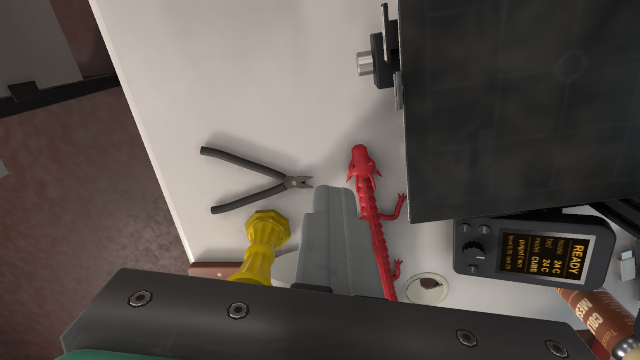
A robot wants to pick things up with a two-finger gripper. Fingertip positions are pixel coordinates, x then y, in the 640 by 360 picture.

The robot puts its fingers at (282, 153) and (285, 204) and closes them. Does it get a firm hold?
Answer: Yes

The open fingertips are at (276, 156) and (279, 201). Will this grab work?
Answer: Yes

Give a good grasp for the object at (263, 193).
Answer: [[264, 156], [264, 204]]

